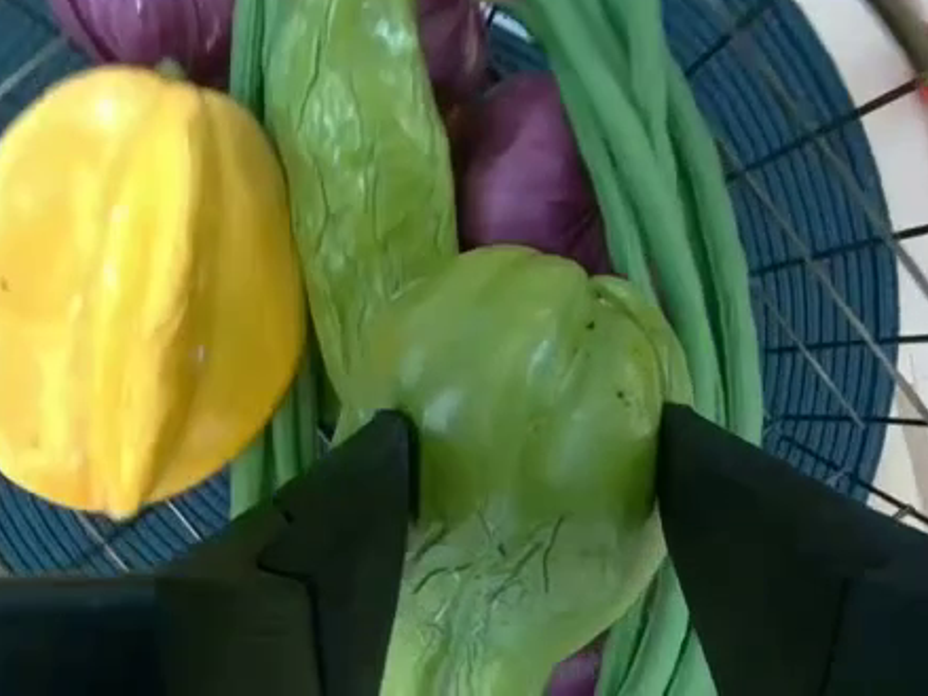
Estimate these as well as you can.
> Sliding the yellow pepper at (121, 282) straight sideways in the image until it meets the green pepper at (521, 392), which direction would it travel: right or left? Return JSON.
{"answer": "right"}
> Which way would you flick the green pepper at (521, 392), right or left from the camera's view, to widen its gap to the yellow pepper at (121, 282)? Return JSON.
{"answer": "right"}
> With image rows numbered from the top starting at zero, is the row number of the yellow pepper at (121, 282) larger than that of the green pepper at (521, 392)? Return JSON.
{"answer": "no"}
